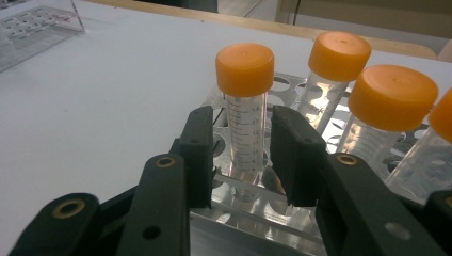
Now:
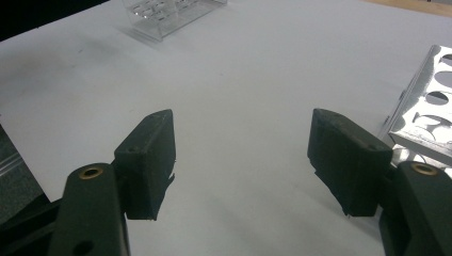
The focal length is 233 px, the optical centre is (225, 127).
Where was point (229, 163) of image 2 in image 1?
hidden
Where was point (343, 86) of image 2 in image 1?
[192, 104]
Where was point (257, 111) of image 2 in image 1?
[101, 145]
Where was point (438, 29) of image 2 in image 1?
[272, 44]
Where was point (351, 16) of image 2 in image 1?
[206, 36]
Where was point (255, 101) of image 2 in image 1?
[100, 135]
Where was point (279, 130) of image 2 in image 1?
[122, 162]
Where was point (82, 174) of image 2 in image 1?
on the gripper
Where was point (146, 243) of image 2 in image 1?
out of view
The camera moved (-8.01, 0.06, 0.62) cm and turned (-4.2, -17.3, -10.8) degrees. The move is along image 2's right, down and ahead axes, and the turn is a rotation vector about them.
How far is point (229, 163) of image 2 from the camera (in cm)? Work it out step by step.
In image 1: hidden, so can't triangulate
Estimated depth ≈ 20.0 cm
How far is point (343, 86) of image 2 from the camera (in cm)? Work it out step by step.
In image 1: (192, 104)
Lens distortion: small
With the camera's turn undone = (192, 104) rotated by (4.2, 17.3, 10.8) degrees = (269, 87)
Shift in x = 269 - 343 = -74 px
Pixels from centre = 269 - 225 = 44 px
Depth = (focal length × move right - pixels from centre × move ahead) / shift = (233 × (-8.01) - 44 × 0.62) / (-74) = (-1866.33 - 27.28) / (-74) = -1893.61 / (-74) = 25.6 cm
